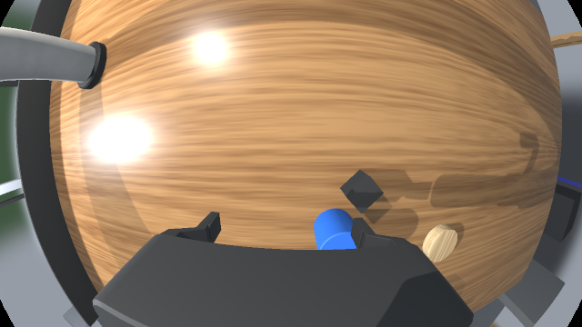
the cylinder seen at (334,230) depth (from camera)	19.0 cm.
point (187,51) depth	20.9 cm.
viewer distance to point (368,120)	22.1 cm.
